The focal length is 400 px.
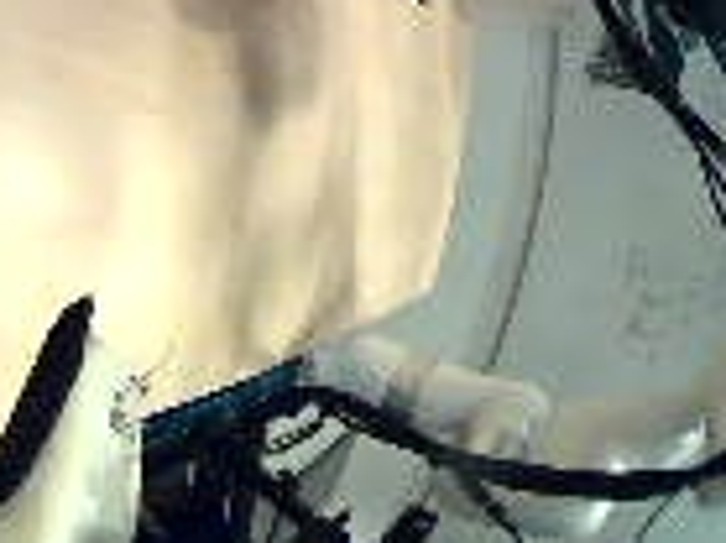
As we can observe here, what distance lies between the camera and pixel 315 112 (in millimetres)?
341

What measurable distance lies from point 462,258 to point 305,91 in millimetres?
1081

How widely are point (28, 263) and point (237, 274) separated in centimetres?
17.3

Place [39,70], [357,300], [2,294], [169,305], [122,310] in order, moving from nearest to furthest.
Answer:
[39,70] → [2,294] → [122,310] → [169,305] → [357,300]

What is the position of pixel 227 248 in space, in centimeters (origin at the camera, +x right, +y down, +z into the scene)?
(-10.2, -1.6, 29.4)

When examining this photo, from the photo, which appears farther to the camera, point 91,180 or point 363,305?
point 363,305

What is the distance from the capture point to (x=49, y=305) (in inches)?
6.96

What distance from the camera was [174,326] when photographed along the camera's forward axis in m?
0.274

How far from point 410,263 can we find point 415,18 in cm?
39.0

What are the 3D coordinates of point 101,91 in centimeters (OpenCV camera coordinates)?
(-13.2, -9.2, 15.9)

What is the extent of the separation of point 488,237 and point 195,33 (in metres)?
1.195

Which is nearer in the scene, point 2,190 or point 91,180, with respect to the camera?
point 2,190

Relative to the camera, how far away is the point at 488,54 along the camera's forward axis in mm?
1167

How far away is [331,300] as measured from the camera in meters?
0.487

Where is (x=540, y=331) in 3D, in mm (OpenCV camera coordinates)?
(552, 199, 1268)

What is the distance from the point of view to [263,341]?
1.272ft

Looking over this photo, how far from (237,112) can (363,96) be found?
0.634ft

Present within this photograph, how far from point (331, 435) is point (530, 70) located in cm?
129.2

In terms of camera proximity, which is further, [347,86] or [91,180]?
[347,86]

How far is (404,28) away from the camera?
46.6 cm

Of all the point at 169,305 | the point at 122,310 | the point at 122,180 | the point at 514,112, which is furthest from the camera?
the point at 514,112

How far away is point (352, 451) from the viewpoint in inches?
63.00

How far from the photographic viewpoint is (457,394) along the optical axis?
514 mm
